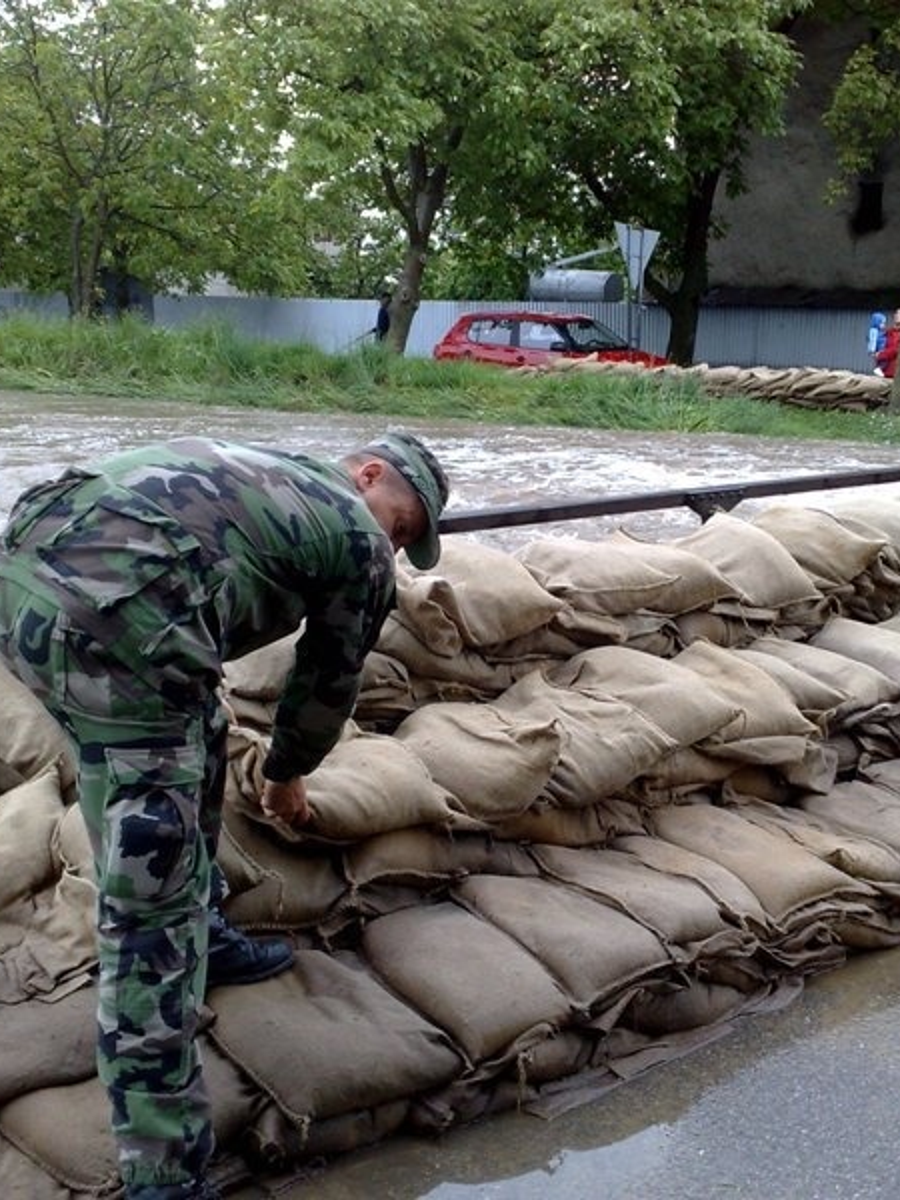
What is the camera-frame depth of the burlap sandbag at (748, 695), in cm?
389.6
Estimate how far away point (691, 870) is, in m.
3.39
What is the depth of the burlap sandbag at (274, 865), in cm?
285.9
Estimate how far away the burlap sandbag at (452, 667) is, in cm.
361.9
